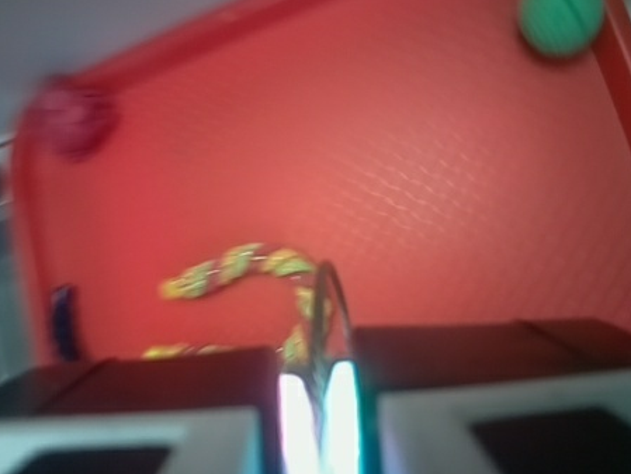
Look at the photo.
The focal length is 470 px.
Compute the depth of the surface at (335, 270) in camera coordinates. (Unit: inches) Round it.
approximately 11 inches
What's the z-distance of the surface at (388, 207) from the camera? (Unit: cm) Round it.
approximately 26 centimeters
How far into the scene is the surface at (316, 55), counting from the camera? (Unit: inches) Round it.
approximately 11 inches
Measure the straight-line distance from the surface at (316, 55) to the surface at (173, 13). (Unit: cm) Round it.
approximately 9 centimeters
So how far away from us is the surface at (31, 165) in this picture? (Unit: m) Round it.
approximately 0.33 meters
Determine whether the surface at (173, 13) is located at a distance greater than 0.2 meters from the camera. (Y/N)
Y
